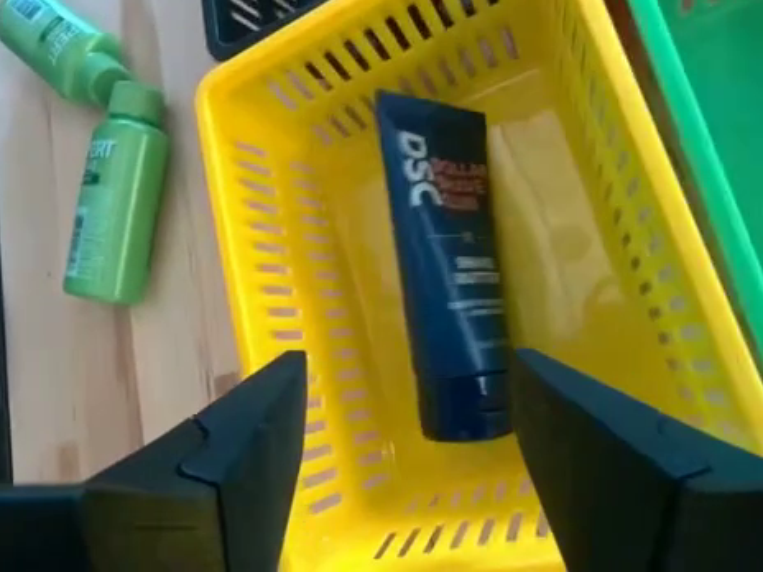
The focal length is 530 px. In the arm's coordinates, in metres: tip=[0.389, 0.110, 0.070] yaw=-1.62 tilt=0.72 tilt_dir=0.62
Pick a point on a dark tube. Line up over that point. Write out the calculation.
Dark tube: at (454, 285)
Where the gripper would land: (480, 369)
Gap right in the picture ≈ -0.005 m
Gap up in the picture ≈ 0.023 m
Picture right, in the arm's axes = (cos(yaw), sin(yaw)) = (cos(-1.62), sin(-1.62)) = (-0.049, -0.999)
Picture up, in the arm's axes = (-sin(yaw), cos(yaw)) = (0.999, -0.049)
Move = gap right · picture right + gap up · picture up = -0.005 · (-0.049, -0.999) + 0.023 · (0.999, -0.049) = (0.023, 0.004) m
Target = tip + move = (0.389, 0.110) + (0.023, 0.004) = (0.412, 0.114) m
Distance to move = √(0.023² + 0.004²) = 0.023 m
Lined up to begin with (within 0.02 m)? 0.023 ≥ 0.02, so no
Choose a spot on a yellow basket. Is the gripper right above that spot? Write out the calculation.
Yellow basket: at (260, 102)
Where the gripper would land: (480, 369)
Gap right in the picture ≈ -0.061 m
Gap up in the picture ≈ 0.084 m
Picture right, in the arm's axes = (cos(yaw), sin(yaw)) = (cos(-1.62), sin(-1.62)) = (-0.049, -0.999)
Picture up, in the arm's axes = (-sin(yaw), cos(yaw)) = (0.999, -0.049)
Move = gap right · picture right + gap up · picture up = -0.061 · (-0.049, -0.999) + 0.084 · (0.999, -0.049) = (0.087, 0.057) m
Target = tip + move = (0.389, 0.110) + (0.087, 0.057) = (0.476, 0.167) m
Distance to move = √(0.087² + 0.057²) = 0.104 m
Lined up (within 0.02 m)? 0.104 ≥ 0.02, so no
